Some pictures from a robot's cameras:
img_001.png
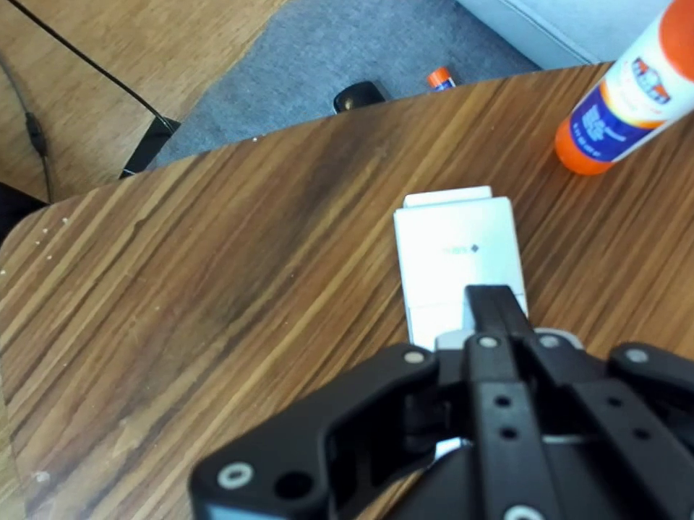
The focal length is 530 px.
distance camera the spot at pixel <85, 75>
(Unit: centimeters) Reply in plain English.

The spot at pixel <85, 75> sits about 129cm away.

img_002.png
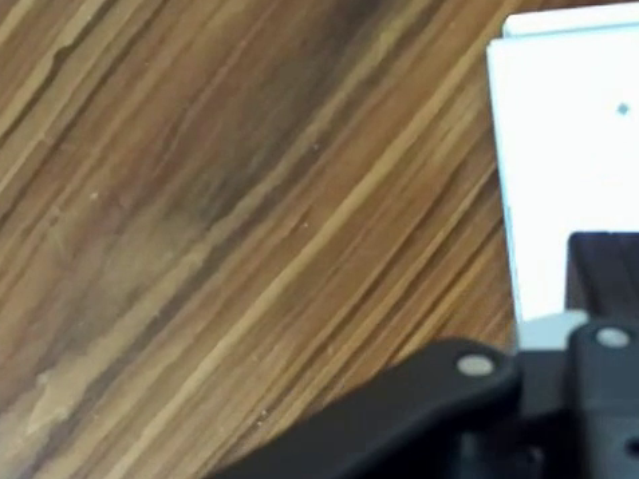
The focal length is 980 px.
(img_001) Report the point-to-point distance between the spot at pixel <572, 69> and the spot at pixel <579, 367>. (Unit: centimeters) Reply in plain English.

Around 15cm, point to point.

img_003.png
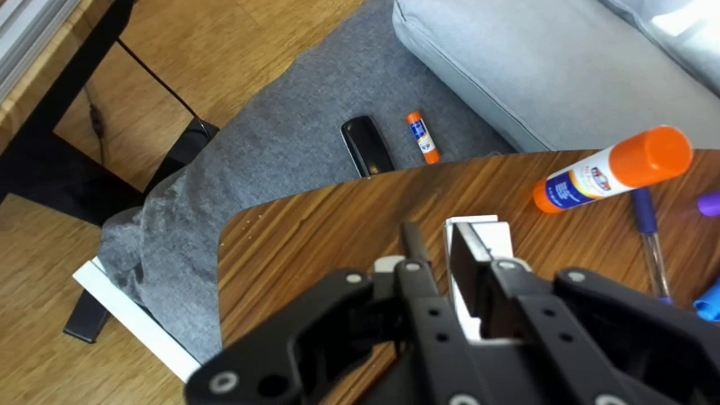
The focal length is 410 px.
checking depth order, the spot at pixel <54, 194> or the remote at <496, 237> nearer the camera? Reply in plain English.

I'd say the remote at <496, 237>.

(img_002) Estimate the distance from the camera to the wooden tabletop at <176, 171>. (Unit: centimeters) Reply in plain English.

23cm.

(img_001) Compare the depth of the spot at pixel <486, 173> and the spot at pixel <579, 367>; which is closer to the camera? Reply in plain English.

That would be the spot at pixel <579, 367>.

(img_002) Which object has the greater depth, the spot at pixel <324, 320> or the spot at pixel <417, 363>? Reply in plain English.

Farther: the spot at pixel <324, 320>

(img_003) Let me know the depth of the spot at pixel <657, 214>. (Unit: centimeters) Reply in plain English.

I'd say 31cm.

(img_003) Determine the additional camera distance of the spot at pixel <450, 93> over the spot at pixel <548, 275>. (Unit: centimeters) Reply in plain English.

Around 55cm deeper.

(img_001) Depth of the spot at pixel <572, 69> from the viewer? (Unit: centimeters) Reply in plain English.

The depth is 22cm.

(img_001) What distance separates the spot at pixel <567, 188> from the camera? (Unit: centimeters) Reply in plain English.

Approximately 21cm.

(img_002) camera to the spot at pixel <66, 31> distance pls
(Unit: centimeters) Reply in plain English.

Close to 23cm.

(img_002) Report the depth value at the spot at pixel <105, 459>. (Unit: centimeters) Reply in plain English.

23cm or so.

